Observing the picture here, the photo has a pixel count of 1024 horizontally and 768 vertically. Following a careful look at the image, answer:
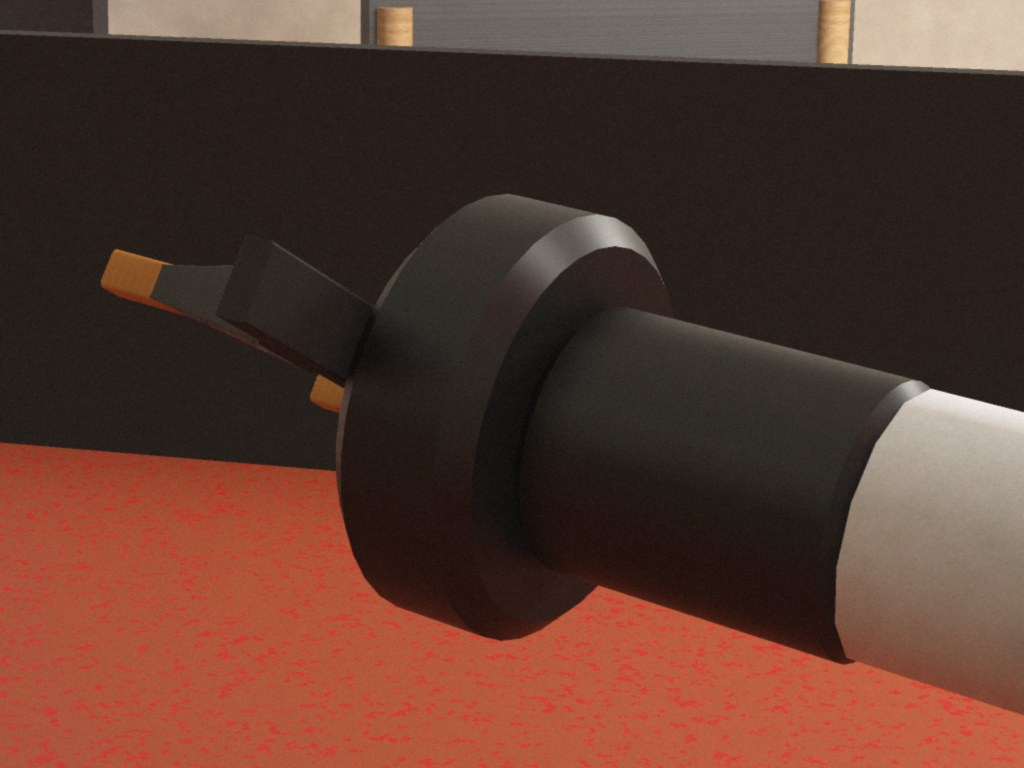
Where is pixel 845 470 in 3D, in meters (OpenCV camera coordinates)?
(0.052, 0.013, 0.361)

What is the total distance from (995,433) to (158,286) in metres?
0.148

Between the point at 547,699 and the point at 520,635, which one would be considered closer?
the point at 520,635

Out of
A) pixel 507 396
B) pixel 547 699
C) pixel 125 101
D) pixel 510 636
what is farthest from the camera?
pixel 125 101

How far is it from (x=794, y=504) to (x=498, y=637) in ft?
0.235

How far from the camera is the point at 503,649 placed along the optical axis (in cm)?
83.4

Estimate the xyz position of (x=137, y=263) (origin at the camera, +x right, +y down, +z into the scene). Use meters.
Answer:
(-0.066, -0.021, 0.413)

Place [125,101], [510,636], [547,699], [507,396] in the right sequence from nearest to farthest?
1. [507,396]
2. [510,636]
3. [547,699]
4. [125,101]

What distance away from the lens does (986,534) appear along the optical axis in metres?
0.348

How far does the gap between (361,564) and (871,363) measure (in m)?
0.724

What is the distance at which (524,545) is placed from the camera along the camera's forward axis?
1.320 ft

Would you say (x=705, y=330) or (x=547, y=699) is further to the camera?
(x=547, y=699)

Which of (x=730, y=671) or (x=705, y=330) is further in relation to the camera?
(x=730, y=671)

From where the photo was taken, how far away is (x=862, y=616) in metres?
0.362

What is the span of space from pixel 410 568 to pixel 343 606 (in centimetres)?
48.8

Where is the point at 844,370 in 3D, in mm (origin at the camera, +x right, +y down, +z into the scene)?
(54, -2, 378)

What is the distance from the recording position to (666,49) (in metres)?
1.862

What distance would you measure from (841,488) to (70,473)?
2.394 ft

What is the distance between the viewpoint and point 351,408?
1.274 feet

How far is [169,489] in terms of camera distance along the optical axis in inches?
40.30

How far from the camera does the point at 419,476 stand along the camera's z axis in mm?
382

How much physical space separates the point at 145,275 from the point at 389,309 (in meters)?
0.050

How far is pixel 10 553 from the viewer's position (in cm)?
93.3
